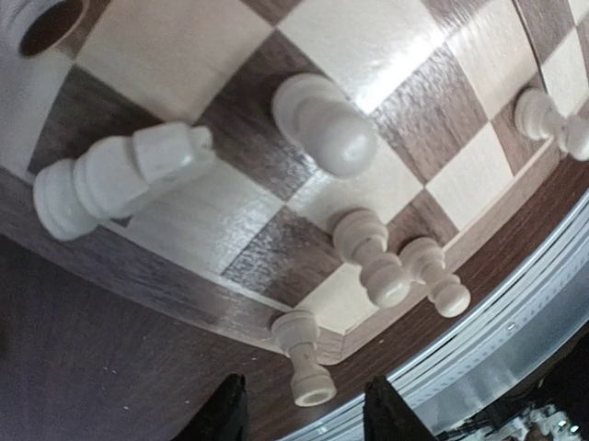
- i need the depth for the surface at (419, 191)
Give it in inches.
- Roughly 3.5 in from the viewpoint.
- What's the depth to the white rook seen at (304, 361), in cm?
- Around 9.4 cm.
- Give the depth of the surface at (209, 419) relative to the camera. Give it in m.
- It's about 0.065 m away.
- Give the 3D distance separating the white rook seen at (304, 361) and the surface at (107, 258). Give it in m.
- Approximately 0.068 m.
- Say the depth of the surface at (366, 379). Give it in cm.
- Close to 22.3 cm.
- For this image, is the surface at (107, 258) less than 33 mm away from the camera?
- no
